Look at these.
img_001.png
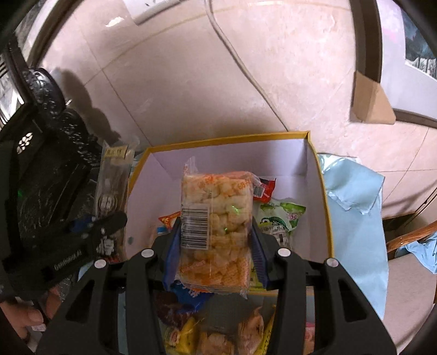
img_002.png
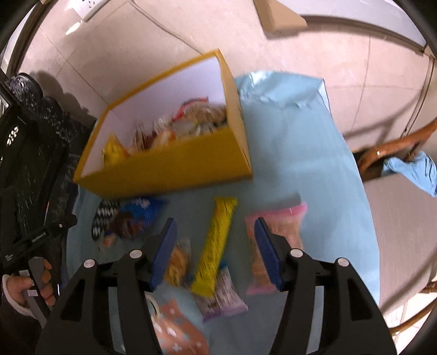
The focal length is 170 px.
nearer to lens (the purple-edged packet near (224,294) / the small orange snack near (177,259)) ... purple-edged packet
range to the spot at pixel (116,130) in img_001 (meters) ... 0.386
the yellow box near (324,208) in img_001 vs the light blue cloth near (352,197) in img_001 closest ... yellow box
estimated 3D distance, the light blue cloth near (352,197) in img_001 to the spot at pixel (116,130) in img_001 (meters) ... 0.577
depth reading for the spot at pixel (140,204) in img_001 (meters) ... 0.311
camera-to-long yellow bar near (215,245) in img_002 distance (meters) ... 0.199
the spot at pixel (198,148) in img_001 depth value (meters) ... 0.308
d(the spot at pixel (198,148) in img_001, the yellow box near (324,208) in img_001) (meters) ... 0.232
